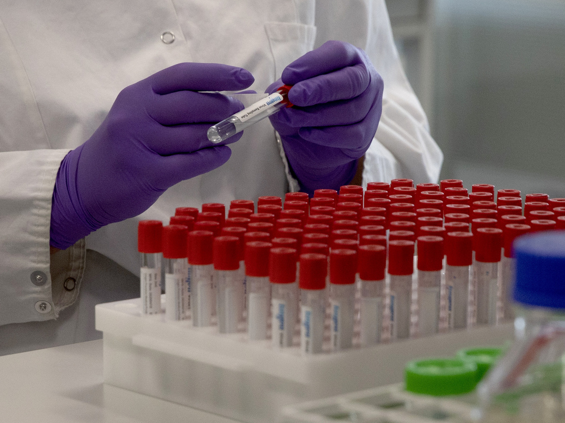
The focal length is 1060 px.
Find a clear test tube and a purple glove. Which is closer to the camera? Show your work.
Clear test tube: at (400, 287), depth ≈ 69.9 cm
Purple glove: at (144, 147), depth ≈ 96.2 cm
Comparison: 69.9 < 96.2
Closer: clear test tube
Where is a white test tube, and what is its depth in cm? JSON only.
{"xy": [342, 297], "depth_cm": 67.7}
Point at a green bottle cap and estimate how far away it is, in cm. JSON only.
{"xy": [441, 376], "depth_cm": 57.3}
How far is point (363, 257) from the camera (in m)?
0.680
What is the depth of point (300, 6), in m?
1.193
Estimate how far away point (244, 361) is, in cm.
67.7
